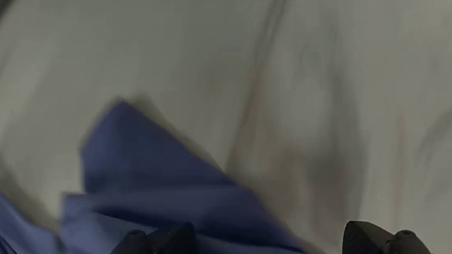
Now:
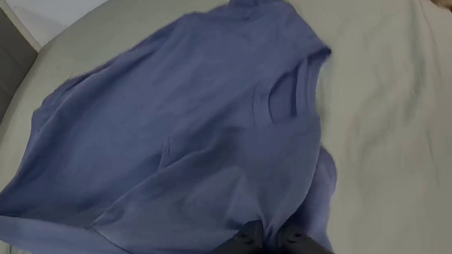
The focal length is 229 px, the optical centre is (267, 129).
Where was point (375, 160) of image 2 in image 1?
[435, 226]
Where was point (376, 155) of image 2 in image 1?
[438, 218]
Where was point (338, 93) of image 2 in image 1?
[408, 99]
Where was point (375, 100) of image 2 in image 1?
out of view
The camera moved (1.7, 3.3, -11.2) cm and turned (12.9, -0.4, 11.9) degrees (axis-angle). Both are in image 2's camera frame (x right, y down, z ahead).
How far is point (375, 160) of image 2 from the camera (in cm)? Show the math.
Same point in image 1: (435, 226)
Lens distortion: too large to triangulate
Depth ≈ 21.3 cm
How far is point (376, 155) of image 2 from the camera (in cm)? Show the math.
Same point in image 1: (438, 218)
Lens distortion: too large to triangulate
Depth ≈ 21.6 cm
